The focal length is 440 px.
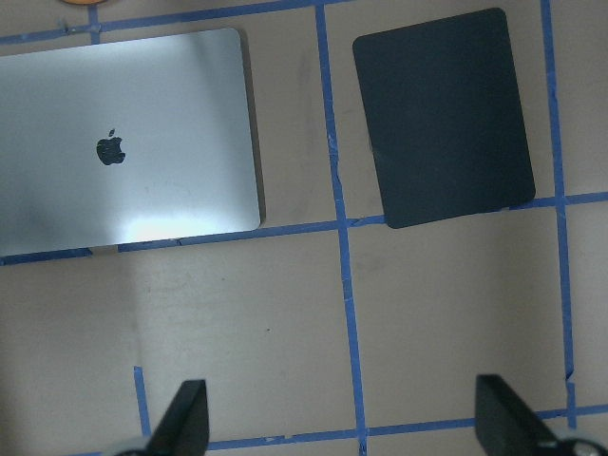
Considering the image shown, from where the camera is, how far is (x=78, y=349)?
1.660 ft

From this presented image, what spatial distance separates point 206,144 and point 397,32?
0.236 meters

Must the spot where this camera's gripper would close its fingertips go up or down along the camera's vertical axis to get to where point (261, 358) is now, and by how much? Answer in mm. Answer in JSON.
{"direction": "down", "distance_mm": 91}

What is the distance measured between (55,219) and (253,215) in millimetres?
219

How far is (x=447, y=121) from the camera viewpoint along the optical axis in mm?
475

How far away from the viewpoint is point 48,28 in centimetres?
47.7

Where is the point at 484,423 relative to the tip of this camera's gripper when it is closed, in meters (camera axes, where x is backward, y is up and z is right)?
(0.022, -0.004, 0.044)

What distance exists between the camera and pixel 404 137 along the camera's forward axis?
47.7cm

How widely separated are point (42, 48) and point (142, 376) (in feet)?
1.249

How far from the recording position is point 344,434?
1.666ft

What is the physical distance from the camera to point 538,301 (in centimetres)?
49.2

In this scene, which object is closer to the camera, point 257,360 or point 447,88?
point 447,88

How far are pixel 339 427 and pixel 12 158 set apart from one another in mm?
474

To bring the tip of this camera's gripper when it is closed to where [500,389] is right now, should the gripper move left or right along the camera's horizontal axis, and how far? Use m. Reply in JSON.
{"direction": "right", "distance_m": 0.046}

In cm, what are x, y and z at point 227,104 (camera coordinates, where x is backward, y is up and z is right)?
(-47.5, 13.3, -8.4)

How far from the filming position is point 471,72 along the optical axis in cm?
47.1

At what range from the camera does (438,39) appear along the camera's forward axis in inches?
18.46

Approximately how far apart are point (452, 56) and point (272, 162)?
0.223 meters

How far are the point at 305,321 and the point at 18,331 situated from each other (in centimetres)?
33.0

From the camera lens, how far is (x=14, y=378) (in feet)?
1.675

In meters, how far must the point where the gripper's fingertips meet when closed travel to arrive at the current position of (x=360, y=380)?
0.365

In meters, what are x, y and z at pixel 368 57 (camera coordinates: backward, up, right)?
(-0.472, 0.182, 0.066)

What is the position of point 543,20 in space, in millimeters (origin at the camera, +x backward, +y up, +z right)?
(-467, 221, 253)
